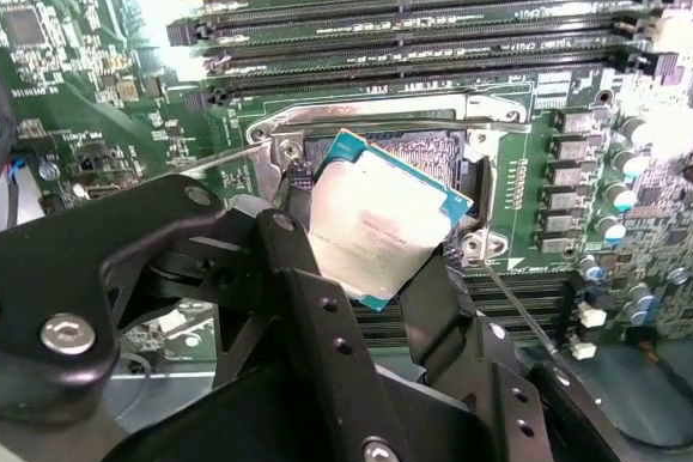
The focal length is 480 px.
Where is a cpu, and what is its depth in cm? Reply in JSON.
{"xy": [381, 219], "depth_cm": 14.3}
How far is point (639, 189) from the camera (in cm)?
18.6
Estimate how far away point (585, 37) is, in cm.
15.4
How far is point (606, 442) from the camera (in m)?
0.093
